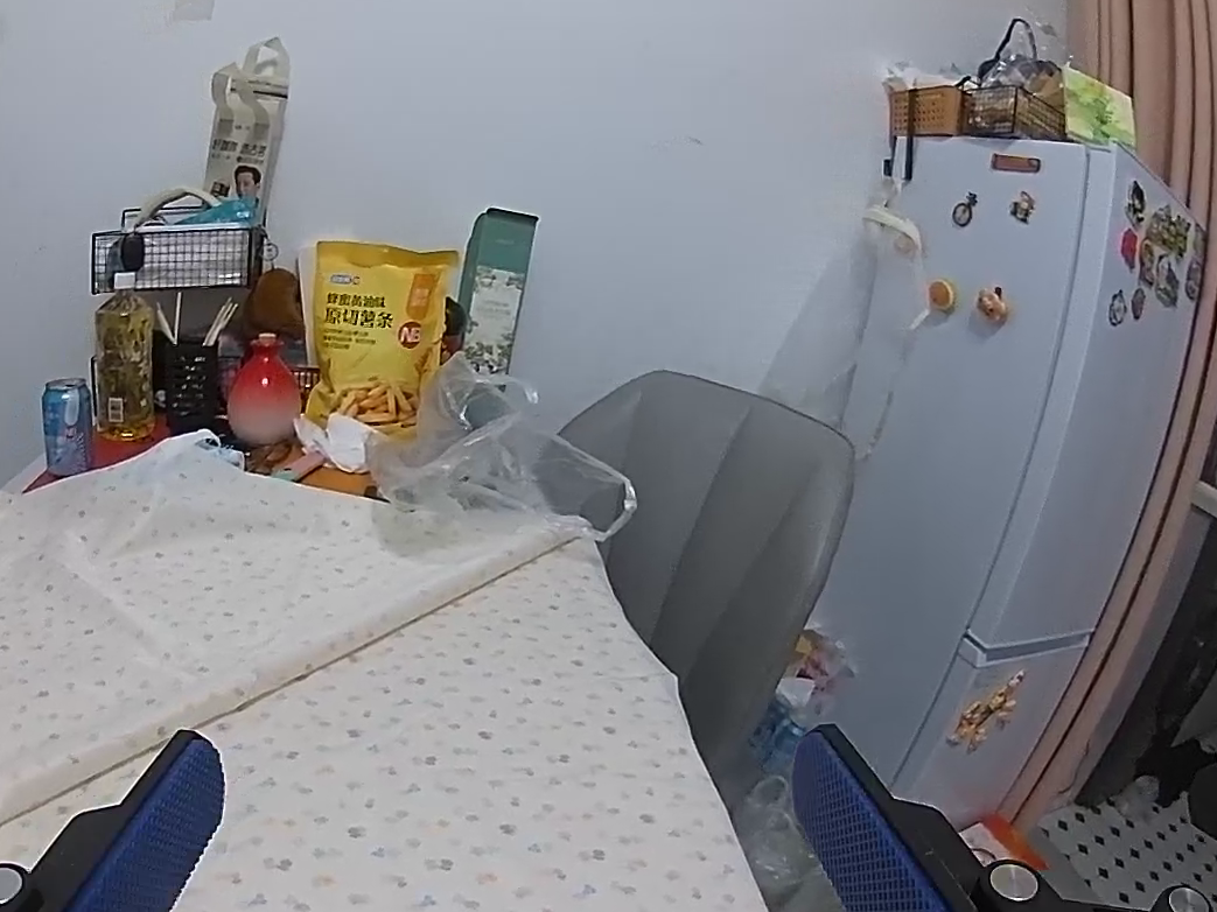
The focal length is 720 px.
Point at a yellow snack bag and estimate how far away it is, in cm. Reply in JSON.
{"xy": [377, 311], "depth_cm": 92.7}
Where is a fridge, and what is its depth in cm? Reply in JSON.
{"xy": [1013, 395], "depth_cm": 92.4}
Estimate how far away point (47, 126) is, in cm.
88.7
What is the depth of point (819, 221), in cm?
119.3
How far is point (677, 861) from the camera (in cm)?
38.7
